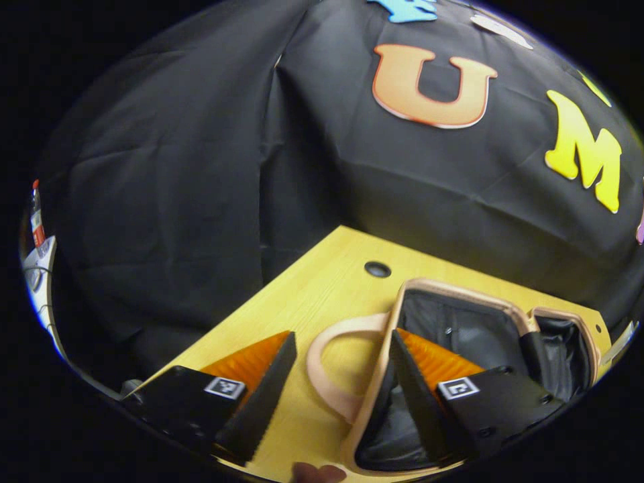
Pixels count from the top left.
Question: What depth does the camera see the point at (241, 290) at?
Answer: 66.0 cm

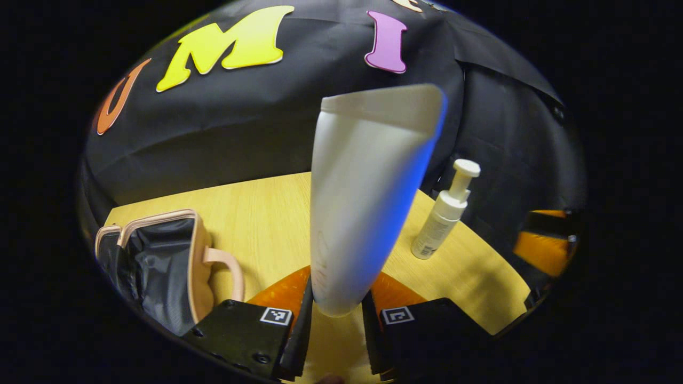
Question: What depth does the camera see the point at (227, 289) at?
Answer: 16.7 cm

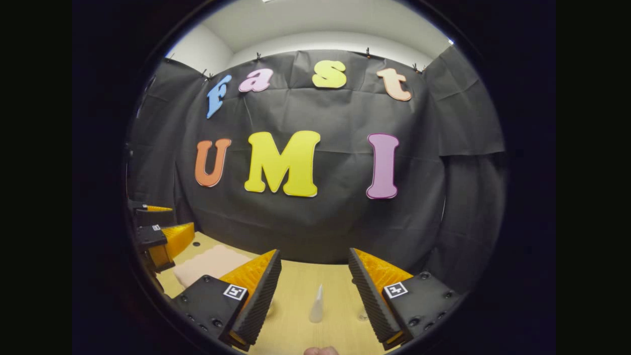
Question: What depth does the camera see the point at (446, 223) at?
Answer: 62.4 cm

